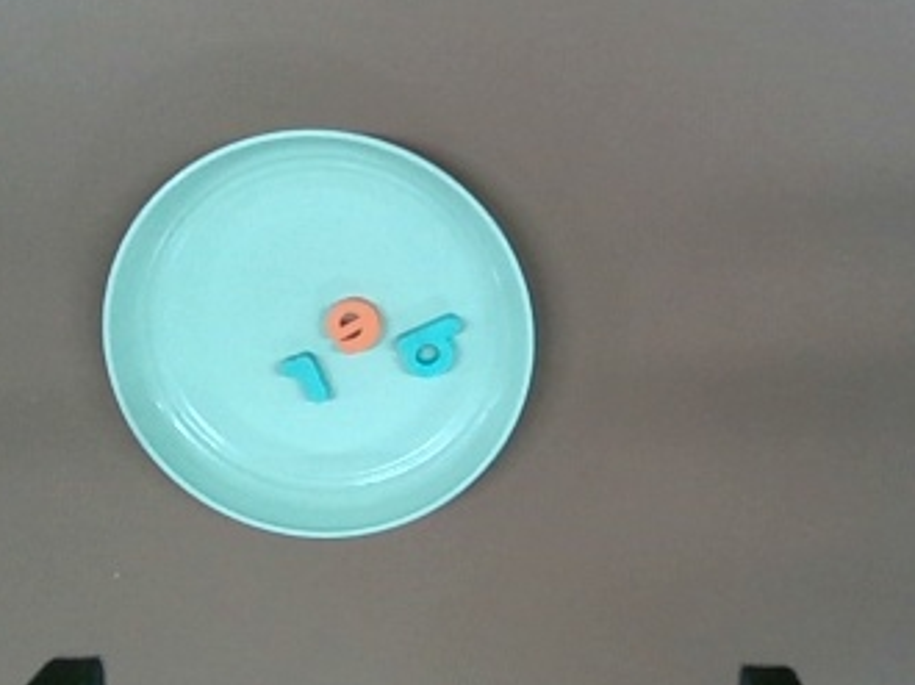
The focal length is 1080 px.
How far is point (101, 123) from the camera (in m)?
0.49
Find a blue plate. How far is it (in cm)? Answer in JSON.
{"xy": [320, 314], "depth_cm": 51.6}
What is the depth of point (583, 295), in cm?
52.2
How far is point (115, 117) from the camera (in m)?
0.49
